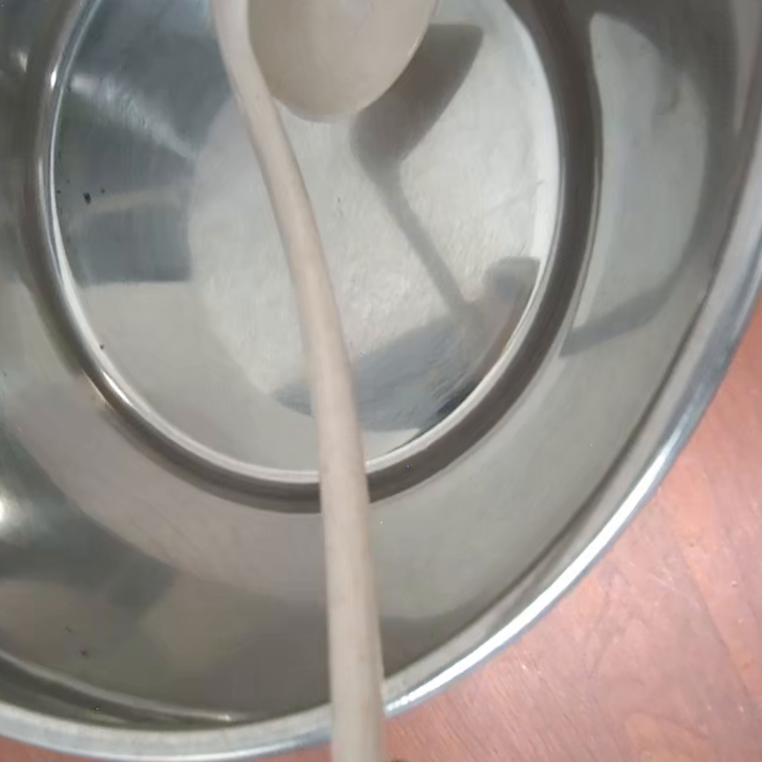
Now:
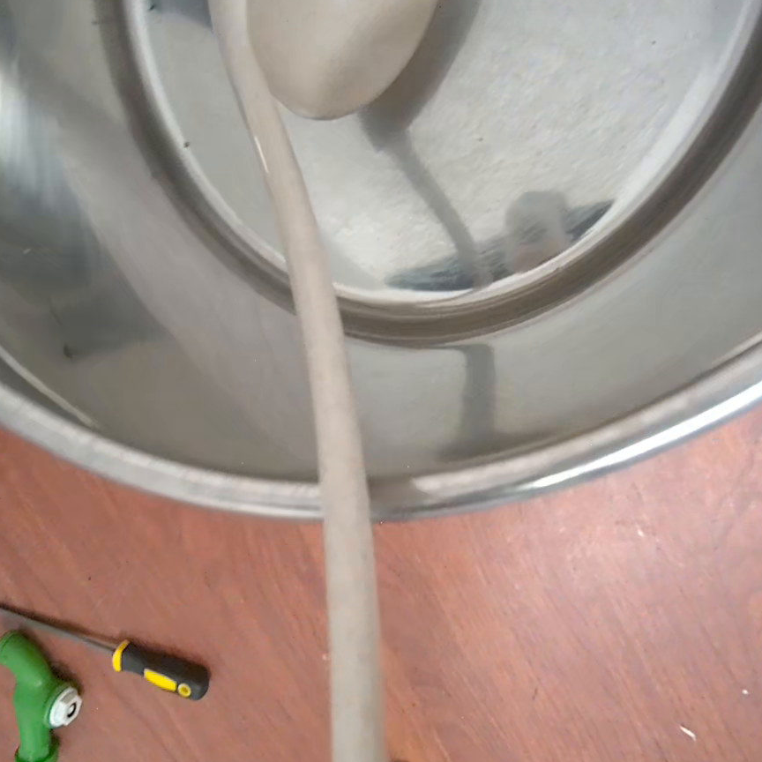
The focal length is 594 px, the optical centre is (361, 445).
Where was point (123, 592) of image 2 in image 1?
hidden
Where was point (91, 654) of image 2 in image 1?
out of view
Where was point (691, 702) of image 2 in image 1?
out of view
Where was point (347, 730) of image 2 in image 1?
on the gripper
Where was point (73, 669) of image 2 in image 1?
out of view
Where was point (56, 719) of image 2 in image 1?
out of view
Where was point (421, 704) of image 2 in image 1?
out of view
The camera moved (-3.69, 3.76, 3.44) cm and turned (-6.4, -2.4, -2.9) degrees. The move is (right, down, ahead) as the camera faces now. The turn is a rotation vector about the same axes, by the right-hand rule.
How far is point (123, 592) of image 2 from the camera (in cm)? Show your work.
Match in image 1: hidden, so can't triangulate
Depth ~ 35.5 cm
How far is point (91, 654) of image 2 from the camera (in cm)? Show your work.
Match in image 1: out of view, so can't triangulate
Depth ~ 37.9 cm
